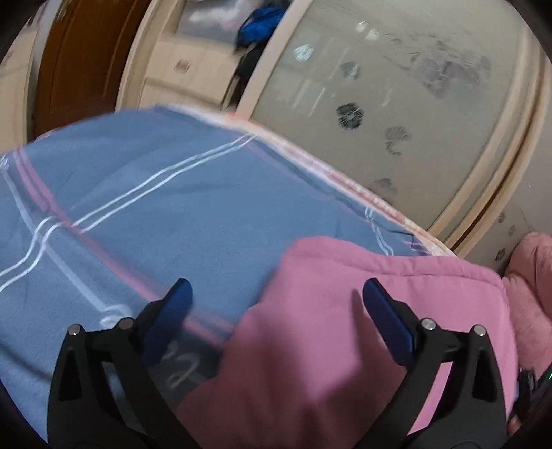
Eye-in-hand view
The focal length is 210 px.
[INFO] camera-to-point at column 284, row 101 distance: 53.7 centimeters
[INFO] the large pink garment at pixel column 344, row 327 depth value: 9.4 centimeters
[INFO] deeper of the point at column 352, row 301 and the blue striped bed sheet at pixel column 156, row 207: The blue striped bed sheet at pixel column 156, row 207
